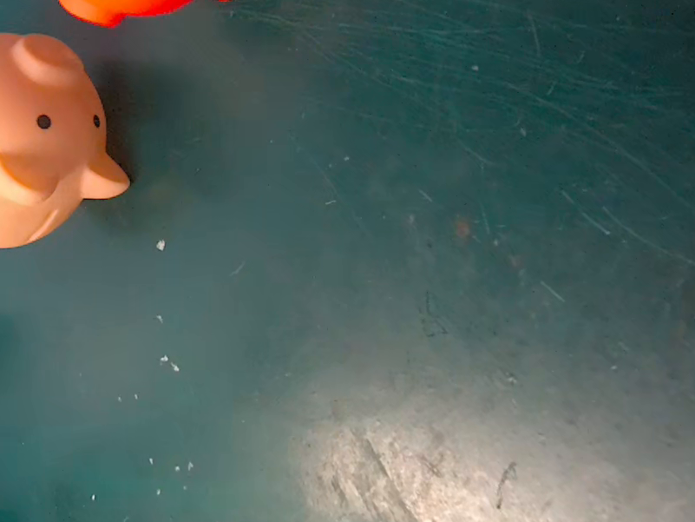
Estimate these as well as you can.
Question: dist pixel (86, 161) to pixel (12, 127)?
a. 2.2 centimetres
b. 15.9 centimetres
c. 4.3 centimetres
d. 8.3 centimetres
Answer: c.

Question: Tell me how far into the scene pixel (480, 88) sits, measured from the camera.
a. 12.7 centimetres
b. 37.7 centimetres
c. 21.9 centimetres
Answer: c.

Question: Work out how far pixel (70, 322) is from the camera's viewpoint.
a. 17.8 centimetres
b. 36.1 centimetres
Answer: b.

